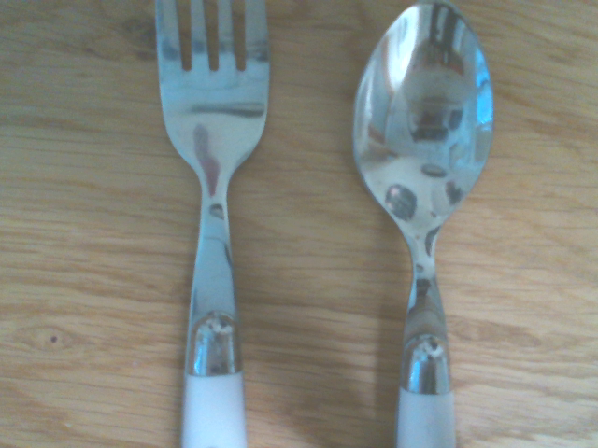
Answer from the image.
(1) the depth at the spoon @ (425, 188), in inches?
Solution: 5.4 inches.
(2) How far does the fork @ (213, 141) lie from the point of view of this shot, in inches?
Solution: 5.5 inches.
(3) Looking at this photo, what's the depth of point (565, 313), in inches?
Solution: 5.9 inches.
